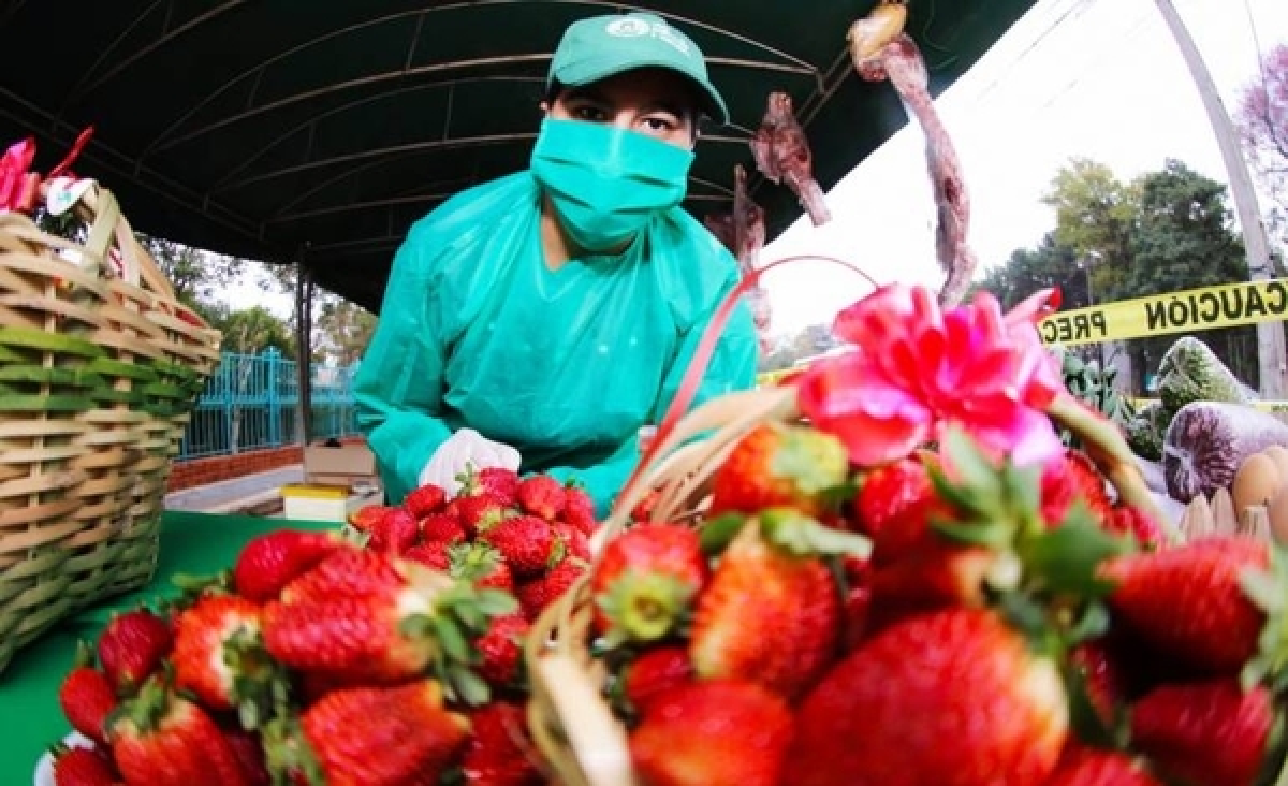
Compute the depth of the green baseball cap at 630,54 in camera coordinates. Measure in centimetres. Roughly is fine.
105cm.
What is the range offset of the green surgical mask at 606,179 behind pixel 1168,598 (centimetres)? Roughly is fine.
74cm.
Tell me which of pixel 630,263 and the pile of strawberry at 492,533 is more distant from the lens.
Pixel 630,263.
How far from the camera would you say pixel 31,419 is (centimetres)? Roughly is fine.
69cm.
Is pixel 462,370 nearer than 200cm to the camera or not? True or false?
True.
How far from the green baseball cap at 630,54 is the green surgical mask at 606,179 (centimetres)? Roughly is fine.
15cm.
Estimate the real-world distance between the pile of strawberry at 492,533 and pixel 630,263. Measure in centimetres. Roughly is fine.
61cm.
